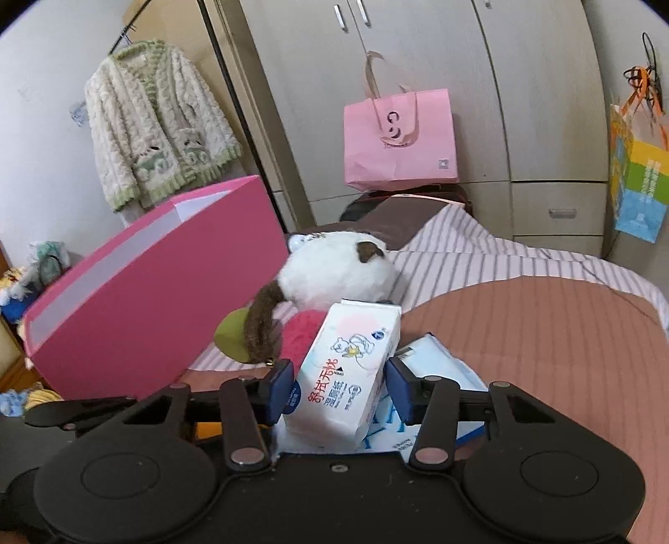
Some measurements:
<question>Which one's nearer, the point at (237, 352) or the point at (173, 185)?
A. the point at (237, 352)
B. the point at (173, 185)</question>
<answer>A</answer>
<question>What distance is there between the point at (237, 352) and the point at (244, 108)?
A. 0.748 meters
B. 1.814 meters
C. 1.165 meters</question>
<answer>C</answer>
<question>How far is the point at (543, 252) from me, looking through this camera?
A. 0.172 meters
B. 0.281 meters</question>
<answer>B</answer>
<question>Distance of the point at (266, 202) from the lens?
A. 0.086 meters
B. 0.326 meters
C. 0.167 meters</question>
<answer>B</answer>
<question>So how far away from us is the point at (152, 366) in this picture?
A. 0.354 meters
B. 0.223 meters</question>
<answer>B</answer>
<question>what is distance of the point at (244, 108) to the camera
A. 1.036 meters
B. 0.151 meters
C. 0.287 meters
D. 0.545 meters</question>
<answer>A</answer>
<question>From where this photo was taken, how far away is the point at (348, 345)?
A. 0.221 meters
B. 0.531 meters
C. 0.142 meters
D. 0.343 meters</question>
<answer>C</answer>
